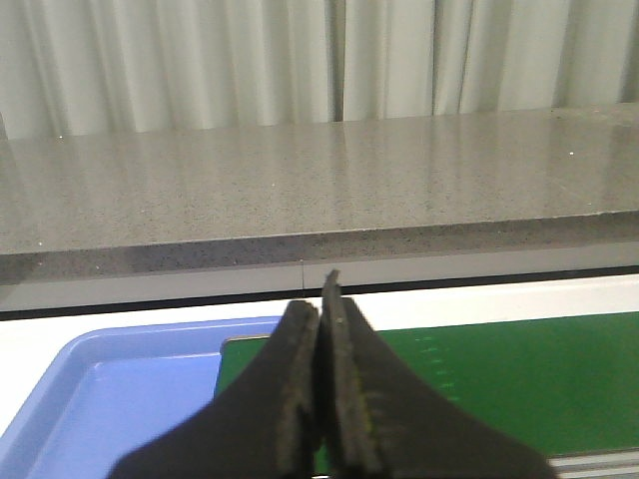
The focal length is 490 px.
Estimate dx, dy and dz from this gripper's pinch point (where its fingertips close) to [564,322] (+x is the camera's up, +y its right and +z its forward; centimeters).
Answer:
(-6.0, 22.1, 33.2)

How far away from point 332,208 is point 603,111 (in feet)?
2.641

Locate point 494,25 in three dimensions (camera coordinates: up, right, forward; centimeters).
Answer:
(44.0, 39.5, 112.5)

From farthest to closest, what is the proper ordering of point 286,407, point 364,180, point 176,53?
point 176,53 → point 364,180 → point 286,407

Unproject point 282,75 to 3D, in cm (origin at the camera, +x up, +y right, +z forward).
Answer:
(32.9, -8.7, 112.3)

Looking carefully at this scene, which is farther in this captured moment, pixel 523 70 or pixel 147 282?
pixel 523 70

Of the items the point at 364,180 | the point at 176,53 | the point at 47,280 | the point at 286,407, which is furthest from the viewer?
the point at 176,53

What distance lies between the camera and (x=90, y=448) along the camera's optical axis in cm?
42.7

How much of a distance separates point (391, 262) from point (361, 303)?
64mm

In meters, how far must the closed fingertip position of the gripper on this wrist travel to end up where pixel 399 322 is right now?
0.471

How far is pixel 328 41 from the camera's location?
3.604 feet

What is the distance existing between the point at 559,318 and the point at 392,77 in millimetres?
808

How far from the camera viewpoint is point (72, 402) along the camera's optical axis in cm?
47.7

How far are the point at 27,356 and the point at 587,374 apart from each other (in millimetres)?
555

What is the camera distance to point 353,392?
7.2 centimetres

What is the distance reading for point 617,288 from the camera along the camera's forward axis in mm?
612

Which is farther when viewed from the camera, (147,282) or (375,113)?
(375,113)

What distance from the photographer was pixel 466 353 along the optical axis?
417 millimetres

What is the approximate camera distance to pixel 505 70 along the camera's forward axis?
1177 millimetres

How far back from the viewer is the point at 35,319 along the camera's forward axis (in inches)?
24.28

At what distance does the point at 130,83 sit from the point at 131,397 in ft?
2.716

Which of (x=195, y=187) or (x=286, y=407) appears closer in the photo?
(x=286, y=407)

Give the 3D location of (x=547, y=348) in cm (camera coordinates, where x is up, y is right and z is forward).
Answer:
(-10.9, 19.1, 41.7)

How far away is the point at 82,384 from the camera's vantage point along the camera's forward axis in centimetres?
49.9

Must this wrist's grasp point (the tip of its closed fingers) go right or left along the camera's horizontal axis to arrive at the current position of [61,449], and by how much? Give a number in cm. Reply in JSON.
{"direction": "left", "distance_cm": 22.2}

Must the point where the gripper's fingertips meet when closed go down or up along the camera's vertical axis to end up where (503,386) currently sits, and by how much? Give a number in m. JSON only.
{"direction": "down", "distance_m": 0.095}

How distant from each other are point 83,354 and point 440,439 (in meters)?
0.540
